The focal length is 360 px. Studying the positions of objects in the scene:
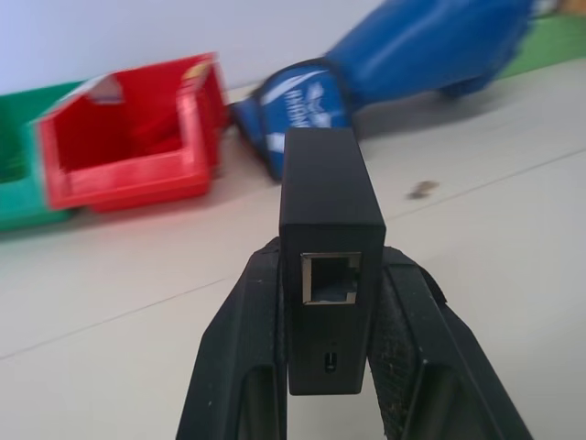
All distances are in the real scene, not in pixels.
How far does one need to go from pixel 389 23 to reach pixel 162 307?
0.28 m

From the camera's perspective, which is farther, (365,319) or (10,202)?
(10,202)

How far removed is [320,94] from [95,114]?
0.22 m

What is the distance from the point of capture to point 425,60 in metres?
0.30

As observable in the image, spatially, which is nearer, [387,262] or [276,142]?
[387,262]

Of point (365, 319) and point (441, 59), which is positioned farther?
point (441, 59)

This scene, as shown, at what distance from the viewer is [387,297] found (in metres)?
0.07

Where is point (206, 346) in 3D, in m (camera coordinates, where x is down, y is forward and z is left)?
(0.022, 0.062, 0.015)

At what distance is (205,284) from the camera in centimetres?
22.7

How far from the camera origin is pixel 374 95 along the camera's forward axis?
1.019 ft

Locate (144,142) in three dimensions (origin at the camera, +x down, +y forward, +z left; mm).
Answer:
(-89, 411, 170)

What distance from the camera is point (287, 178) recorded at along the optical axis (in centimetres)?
8.1

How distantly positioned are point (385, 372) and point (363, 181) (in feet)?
0.13

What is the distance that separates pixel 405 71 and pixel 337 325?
28.0cm

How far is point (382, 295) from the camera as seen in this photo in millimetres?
73

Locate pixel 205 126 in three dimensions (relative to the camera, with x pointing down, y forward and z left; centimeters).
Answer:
(-7.9, 30.4, 7.4)

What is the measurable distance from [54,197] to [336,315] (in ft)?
0.91

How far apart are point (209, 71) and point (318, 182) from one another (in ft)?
1.04

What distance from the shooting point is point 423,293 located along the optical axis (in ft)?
0.22

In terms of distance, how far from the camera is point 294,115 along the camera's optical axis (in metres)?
0.30

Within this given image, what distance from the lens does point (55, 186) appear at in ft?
0.90
